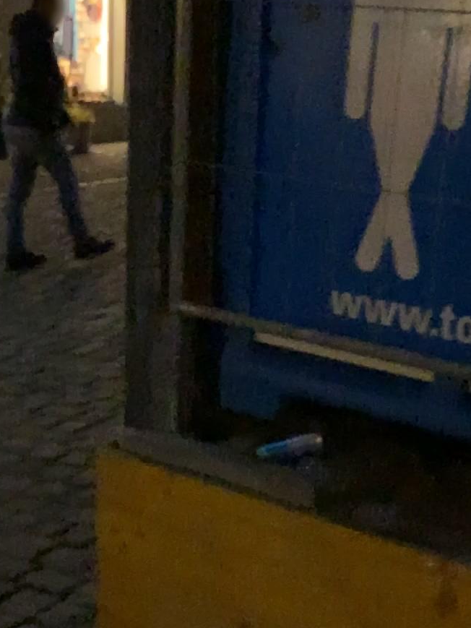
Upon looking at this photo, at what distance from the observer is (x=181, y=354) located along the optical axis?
253cm

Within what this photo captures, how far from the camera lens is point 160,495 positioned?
2356 mm

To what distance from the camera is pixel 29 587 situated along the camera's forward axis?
2.96 metres

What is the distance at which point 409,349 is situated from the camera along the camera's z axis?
2149mm

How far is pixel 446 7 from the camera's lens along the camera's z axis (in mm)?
1998

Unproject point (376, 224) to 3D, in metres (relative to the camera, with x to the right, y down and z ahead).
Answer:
(0.26, -0.16, 2.15)

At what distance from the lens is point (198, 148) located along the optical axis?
2461 millimetres

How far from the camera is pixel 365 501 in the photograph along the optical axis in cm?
221

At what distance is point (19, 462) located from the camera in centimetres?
387

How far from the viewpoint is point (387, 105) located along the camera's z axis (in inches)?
82.5
